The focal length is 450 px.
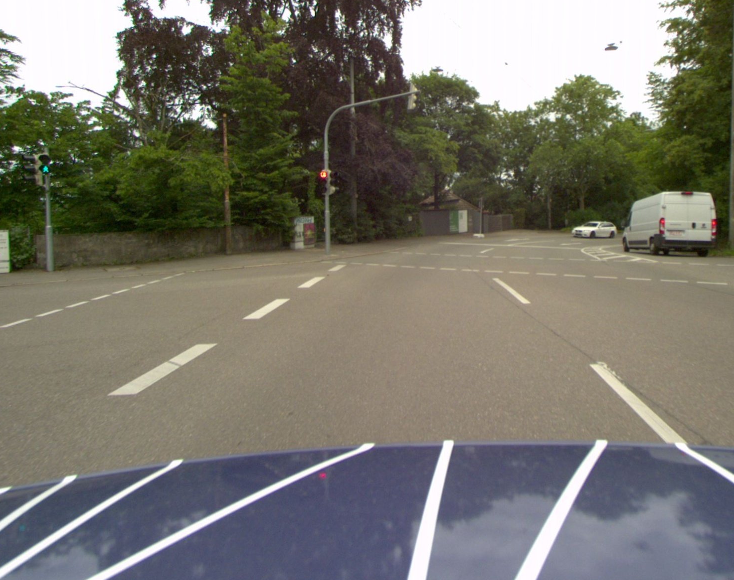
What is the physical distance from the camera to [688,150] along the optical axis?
16.4 m

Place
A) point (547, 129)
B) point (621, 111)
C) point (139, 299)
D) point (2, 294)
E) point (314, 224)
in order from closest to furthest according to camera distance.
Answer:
1. point (139, 299)
2. point (2, 294)
3. point (314, 224)
4. point (621, 111)
5. point (547, 129)

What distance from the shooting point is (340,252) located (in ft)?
64.2

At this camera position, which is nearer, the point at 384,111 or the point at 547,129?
the point at 384,111

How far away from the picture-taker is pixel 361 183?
80.6 ft

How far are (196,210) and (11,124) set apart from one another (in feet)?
20.1

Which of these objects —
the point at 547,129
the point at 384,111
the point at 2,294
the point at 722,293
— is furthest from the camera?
the point at 547,129

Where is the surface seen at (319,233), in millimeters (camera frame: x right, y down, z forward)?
(-2027, -2698, 21638)

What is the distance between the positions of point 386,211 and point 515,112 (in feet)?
116

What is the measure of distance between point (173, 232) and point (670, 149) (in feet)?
65.6

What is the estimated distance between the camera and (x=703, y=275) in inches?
402

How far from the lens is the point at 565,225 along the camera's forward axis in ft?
176

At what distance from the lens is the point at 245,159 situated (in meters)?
18.4

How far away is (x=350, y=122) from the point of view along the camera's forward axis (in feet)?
65.1

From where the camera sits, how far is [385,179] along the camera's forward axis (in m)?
25.5

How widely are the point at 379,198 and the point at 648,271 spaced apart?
1636cm

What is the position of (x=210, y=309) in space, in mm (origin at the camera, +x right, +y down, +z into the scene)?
(-2740, 279, 9134)

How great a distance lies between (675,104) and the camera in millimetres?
17786

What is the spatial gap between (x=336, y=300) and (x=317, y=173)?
13126 millimetres

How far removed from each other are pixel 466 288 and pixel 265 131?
1172 cm

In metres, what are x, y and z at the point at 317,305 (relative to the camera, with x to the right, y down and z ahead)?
(-0.81, 0.25, 8.84)

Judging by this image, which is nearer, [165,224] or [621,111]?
[165,224]

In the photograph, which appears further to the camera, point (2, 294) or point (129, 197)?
point (129, 197)
